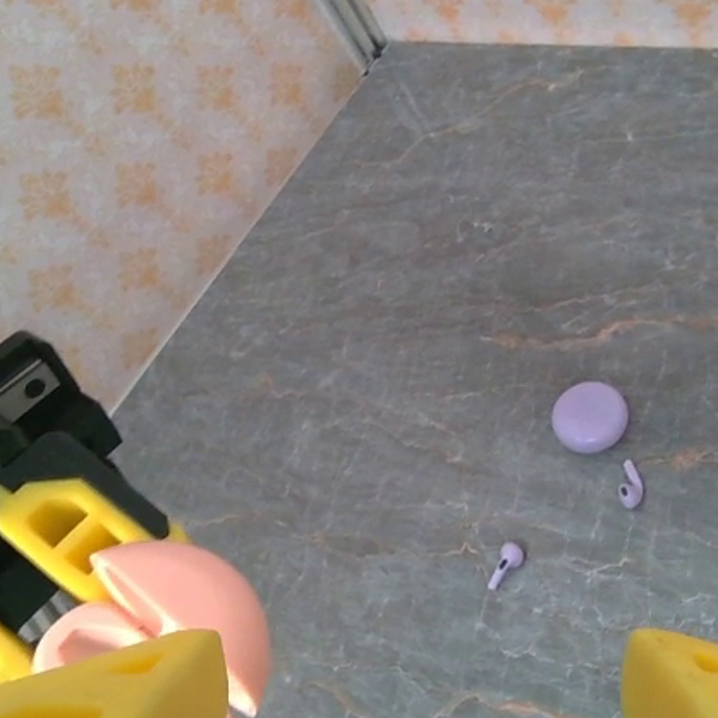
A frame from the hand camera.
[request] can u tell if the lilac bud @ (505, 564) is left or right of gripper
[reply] right
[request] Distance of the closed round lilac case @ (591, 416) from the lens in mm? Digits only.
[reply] 436
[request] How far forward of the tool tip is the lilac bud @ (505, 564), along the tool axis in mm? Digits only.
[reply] 272
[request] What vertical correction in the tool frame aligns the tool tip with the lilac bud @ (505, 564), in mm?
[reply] down 205
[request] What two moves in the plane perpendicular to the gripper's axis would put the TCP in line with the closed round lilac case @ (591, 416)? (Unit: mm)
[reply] right 110 and down 124
